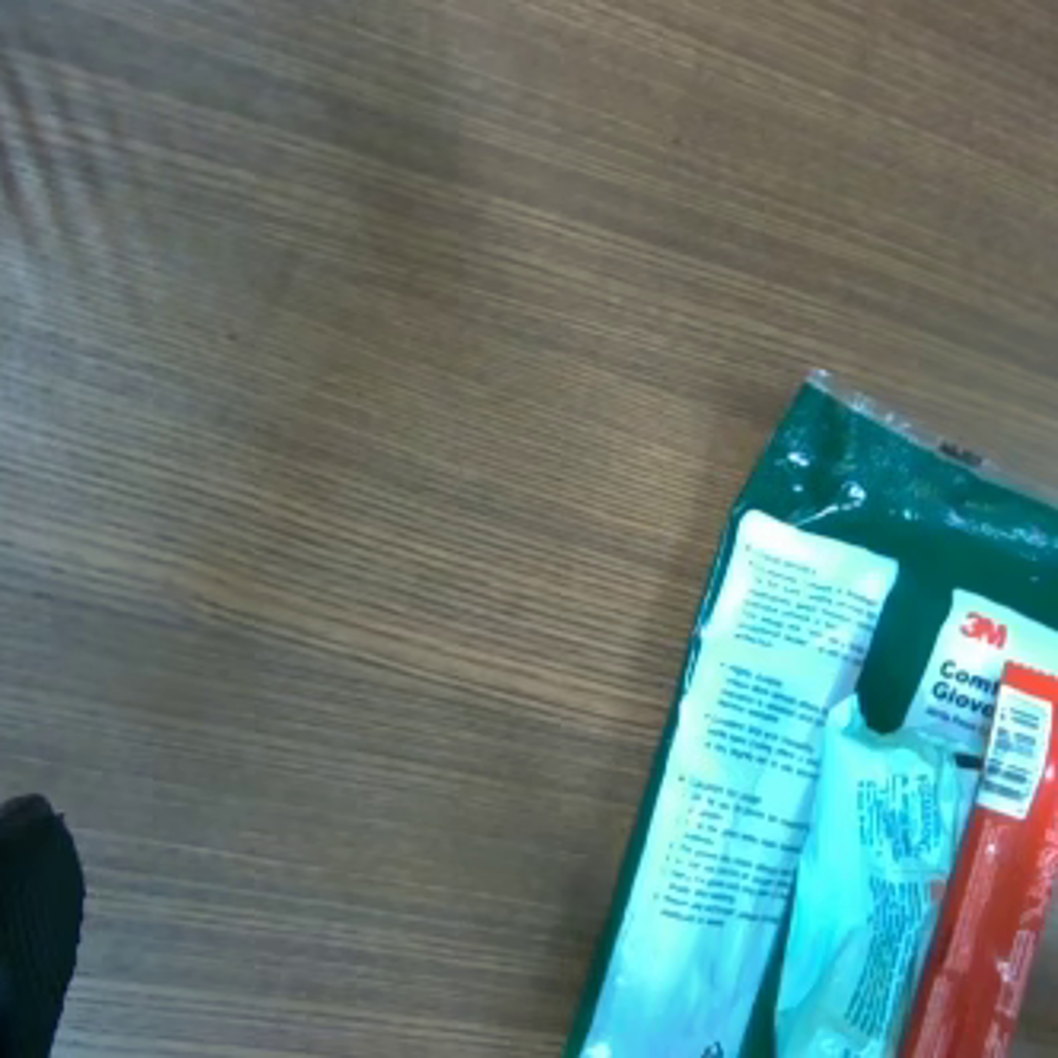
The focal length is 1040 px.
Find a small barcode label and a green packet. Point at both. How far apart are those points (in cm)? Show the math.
Small barcode label: at (1021, 737), depth ~ 27.9 cm
Green packet: at (906, 575), depth ~ 31.3 cm
Gap in the image plane ~ 4.7 cm
Depth gap = 31.3 - 27.9 = 3.4 cm
Total distance = sqrt(gap in the image plane**2 + depth gap**2) = sqrt(4.7**2 + 3.4**2) = 5.8 cm
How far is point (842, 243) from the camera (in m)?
0.330
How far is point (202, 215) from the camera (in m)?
0.278
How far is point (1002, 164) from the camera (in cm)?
34.8
